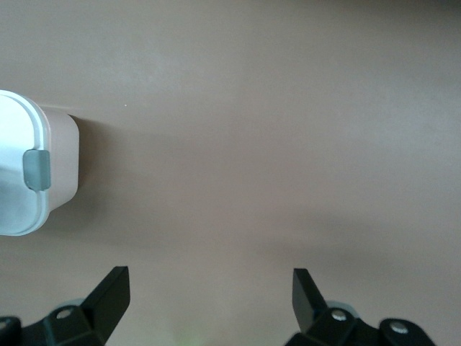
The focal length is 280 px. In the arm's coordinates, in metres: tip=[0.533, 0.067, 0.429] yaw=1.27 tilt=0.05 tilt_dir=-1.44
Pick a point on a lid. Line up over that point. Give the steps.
Lid: pixel (24, 154)
Going straight down, the gripper lands at: (234, 174)
Offset right in the image ≈ -0.326 m
Offset up in the image ≈ 0.057 m
Image right, in the arm's axes = (cos(yaw), sin(yaw)) = (cos(1.27), sin(1.27)) = (0.296, 0.955)
Image up, in the arm's axes = (-sin(yaw), cos(yaw)) = (-0.955, 0.296)
Move = offset right · image right + offset up · image up = -0.326 · (0.296, 0.955) + 0.057 · (-0.955, 0.296) = (-0.151, -0.294) m
Goal = tip + move = (0.533, 0.067) + (-0.151, -0.294) = (0.382, -0.227) m
Length of the move = √((-0.151)² + (-0.294)²) = 0.331 m
Lined up already (within 0.02 m)? 0.331 ≥ 0.02, so no
